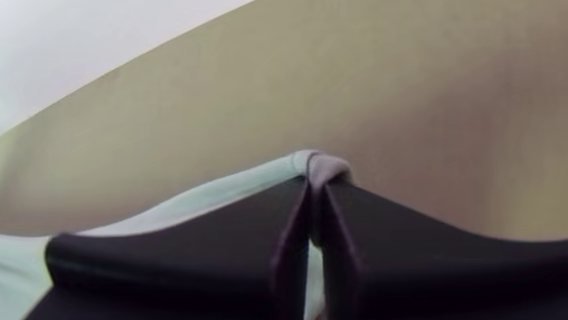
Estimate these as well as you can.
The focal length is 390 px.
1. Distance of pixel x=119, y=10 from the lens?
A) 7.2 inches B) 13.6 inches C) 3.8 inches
B)
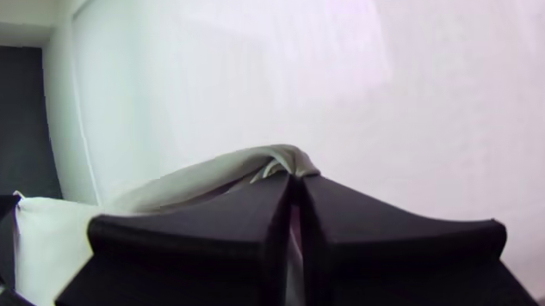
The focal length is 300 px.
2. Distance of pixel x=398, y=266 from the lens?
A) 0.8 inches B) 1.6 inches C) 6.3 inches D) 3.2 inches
B)
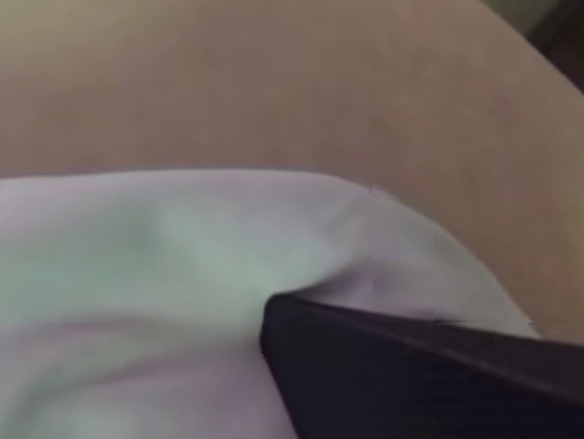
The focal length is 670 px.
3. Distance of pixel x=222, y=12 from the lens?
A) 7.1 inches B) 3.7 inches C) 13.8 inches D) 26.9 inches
A)
